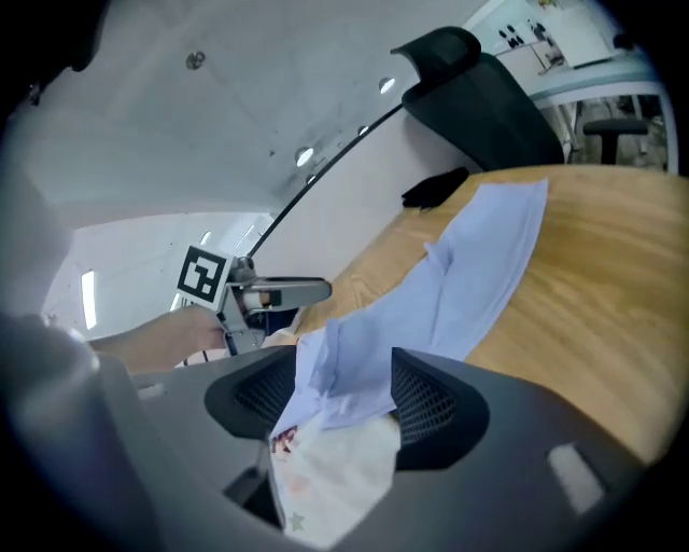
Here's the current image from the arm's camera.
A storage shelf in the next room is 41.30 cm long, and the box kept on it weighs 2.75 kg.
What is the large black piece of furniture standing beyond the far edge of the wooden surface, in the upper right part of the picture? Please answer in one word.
Chair
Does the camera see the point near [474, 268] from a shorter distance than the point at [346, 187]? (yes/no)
yes
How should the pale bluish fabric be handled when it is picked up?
Grip an edge and lift gently.
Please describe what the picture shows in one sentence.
The picture shows a wide-angle view past dark gripper jaws toward pale fabric spread over a wooden surface, with a second gripper bearing a black-and-white square marker to the left.
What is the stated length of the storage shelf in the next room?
41.30 cm
